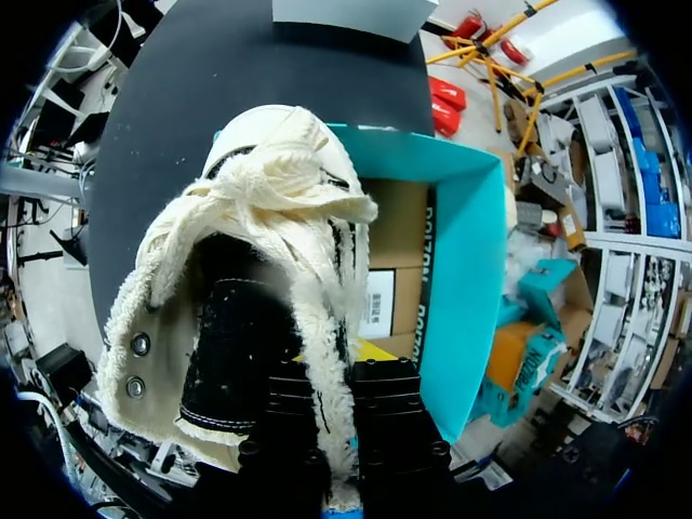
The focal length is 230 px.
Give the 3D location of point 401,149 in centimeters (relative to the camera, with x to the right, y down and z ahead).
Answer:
(5.6, -10.8, 20.8)

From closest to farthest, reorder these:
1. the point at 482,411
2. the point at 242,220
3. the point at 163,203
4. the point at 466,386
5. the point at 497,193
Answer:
1. the point at 242,220
2. the point at 497,193
3. the point at 466,386
4. the point at 163,203
5. the point at 482,411

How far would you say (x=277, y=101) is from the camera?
28.8 centimetres

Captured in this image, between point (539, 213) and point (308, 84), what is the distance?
4.997 feet

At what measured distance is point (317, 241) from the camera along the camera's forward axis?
0.245 feet

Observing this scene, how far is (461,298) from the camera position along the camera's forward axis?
0.268 m

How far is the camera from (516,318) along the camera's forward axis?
111.0cm

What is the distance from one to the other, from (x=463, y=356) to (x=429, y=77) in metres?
1.484

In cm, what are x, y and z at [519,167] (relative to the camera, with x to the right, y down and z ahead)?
(115.4, -59.9, 111.3)

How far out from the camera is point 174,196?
10.68 inches

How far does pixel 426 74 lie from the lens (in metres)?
0.330

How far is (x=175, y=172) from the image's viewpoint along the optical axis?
10.51 inches

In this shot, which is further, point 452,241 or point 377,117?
point 377,117

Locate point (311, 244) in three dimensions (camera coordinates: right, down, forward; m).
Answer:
(-0.011, -0.004, 0.073)

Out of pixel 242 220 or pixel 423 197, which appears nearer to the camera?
pixel 242 220

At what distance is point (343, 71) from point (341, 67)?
0.012m

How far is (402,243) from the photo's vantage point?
0.343 metres

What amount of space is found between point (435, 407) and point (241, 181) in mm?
392

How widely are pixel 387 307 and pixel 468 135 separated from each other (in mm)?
1403

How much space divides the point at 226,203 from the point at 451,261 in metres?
0.285

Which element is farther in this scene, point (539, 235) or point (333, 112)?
point (539, 235)

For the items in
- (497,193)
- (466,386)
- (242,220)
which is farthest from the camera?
(466,386)

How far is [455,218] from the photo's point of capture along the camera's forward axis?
0.278 meters
